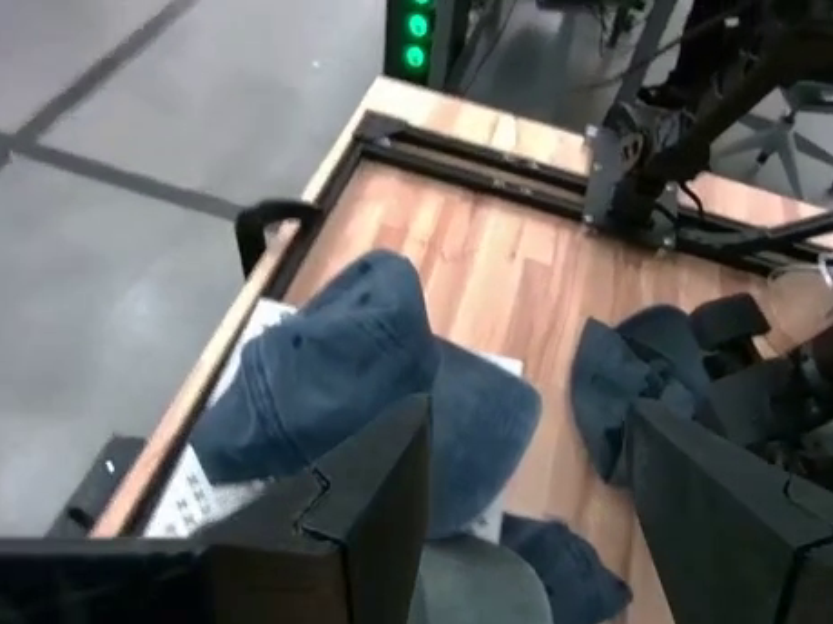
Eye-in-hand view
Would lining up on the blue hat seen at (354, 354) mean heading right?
no

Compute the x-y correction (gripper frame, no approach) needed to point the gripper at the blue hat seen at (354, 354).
left by 9.1 cm / down by 8.5 cm

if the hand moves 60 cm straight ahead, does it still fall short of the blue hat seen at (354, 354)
no

